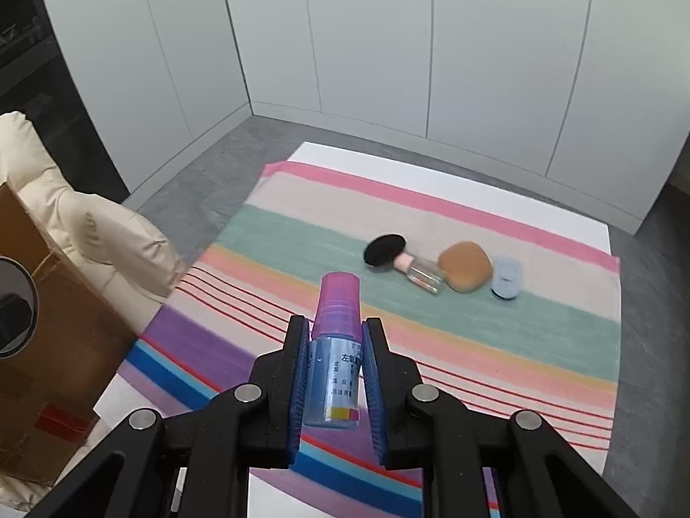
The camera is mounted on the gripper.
Q: What's the camera's distance to the striped cloth near (544, 349) in inches? Roughly is fine.
A: 12 inches
